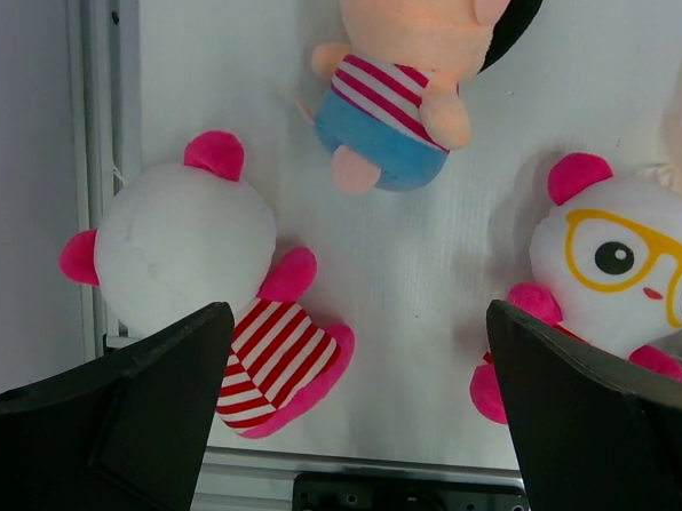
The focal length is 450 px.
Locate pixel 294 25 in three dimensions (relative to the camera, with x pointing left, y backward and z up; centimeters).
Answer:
(3.2, -31.1, 16.1)

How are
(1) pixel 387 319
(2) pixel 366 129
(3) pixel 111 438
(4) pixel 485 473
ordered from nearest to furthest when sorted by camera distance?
(3) pixel 111 438 → (2) pixel 366 129 → (1) pixel 387 319 → (4) pixel 485 473

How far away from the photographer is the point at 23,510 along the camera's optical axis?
6.4cm

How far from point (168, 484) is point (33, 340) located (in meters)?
0.328

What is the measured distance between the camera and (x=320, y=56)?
297 mm

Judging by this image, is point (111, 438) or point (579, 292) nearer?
point (111, 438)

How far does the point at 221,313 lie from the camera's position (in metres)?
0.140

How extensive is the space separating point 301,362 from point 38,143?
0.846 feet

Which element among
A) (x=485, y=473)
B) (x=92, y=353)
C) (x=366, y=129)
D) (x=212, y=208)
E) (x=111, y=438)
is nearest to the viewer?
(x=111, y=438)

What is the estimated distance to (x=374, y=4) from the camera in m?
0.228

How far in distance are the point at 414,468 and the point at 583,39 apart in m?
0.356

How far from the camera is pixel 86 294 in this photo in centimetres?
40.4

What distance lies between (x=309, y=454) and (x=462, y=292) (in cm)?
18.9

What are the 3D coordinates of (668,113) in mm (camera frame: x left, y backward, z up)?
(-235, -309, 102)

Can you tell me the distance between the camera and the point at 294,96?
1.053ft

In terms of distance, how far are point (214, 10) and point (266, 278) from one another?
190 mm

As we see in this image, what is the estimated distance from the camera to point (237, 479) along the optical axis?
0.387 m

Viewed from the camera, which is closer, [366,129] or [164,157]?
[366,129]

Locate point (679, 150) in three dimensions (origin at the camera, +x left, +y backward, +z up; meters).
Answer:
(-0.246, -0.314, 0.077)

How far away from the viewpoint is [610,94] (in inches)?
12.17

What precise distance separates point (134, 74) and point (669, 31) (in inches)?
14.96

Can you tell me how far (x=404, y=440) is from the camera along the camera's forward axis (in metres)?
0.372

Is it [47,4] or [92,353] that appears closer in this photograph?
[47,4]
